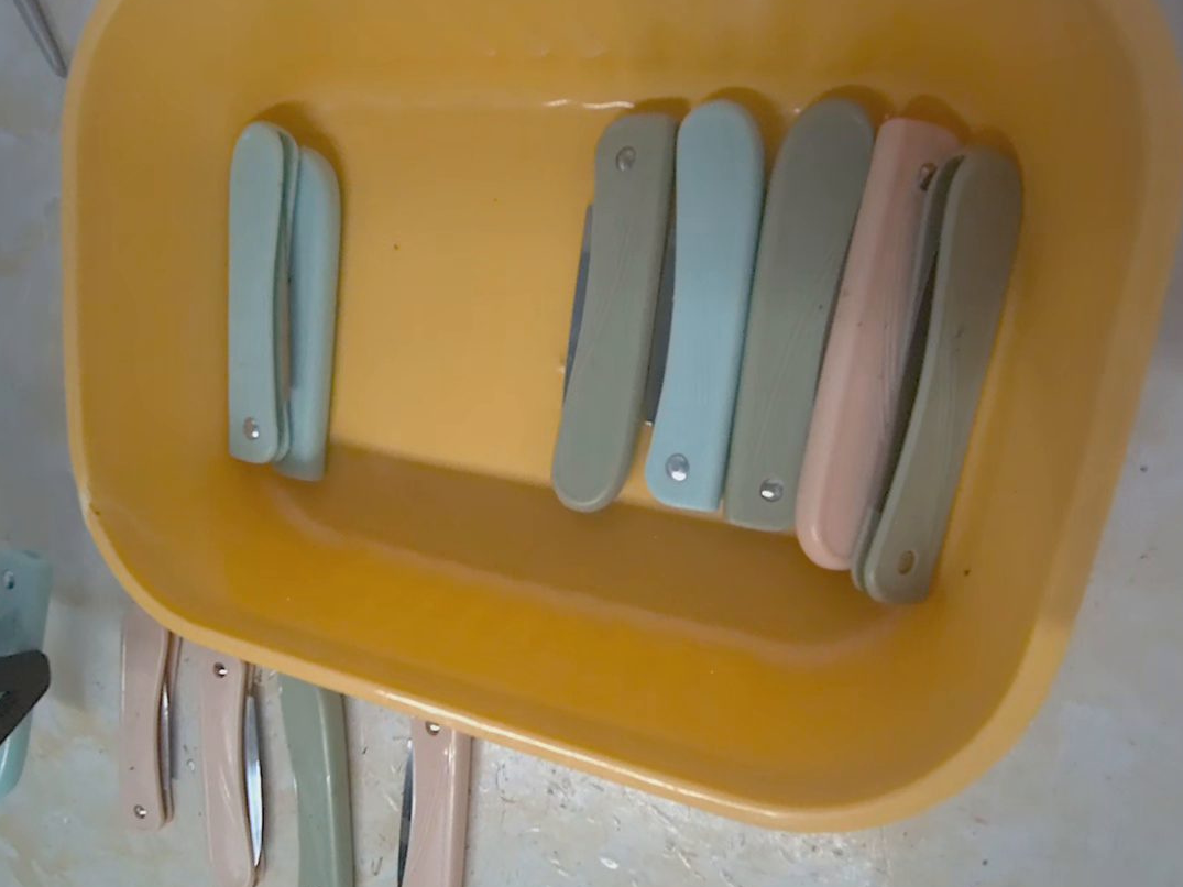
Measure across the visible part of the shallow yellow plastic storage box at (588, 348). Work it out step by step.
True size ≈ 24.1 cm
Endpoints: (66, 348), (1149, 348)
Size in pixels = 1149 - 66 = 1083 px
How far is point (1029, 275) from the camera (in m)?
0.161
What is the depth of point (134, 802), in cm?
31.0
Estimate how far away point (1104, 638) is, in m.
0.185
